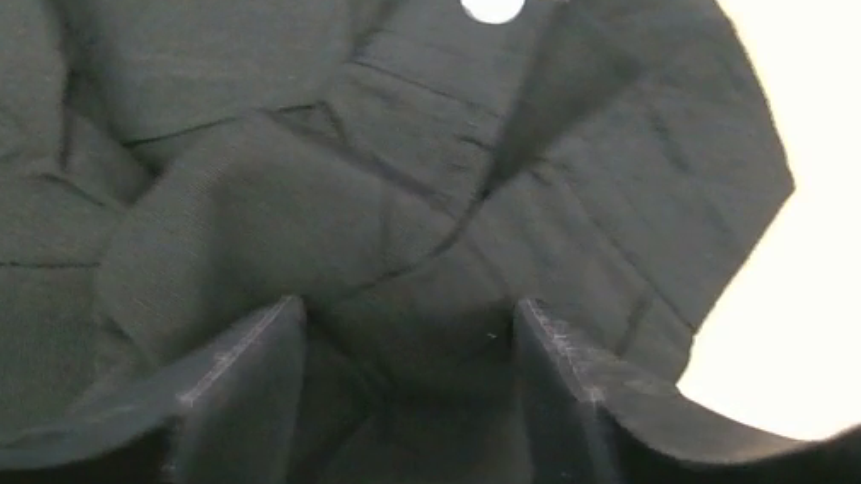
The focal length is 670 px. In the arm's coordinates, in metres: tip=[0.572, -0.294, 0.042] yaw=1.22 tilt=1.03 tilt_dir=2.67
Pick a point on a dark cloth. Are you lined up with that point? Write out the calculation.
Dark cloth: at (196, 86)
Going straight down, the gripper lands at: (408, 312)
Gap right in the image ≈ -0.048 m
Gap up in the image ≈ 0.052 m
Image right, in the arm's axes = (cos(yaw), sin(yaw)) = (cos(1.22), sin(1.22)) = (0.344, 0.939)
Image up, in the arm's axes = (-sin(yaw), cos(yaw)) = (-0.939, 0.344)
Move = gap right × image right + gap up × image up = -0.048 × (0.344, 0.939) + 0.052 × (-0.939, 0.344) = (-0.065, -0.027) m
Target = tip + move = (0.572, -0.294) + (-0.065, -0.027) = (0.507, -0.321) m
Distance to move = √((-0.065)² + (-0.027)²) = 0.070 m
Lined up (within 0.02 m)? 0.070 ≥ 0.02, so no
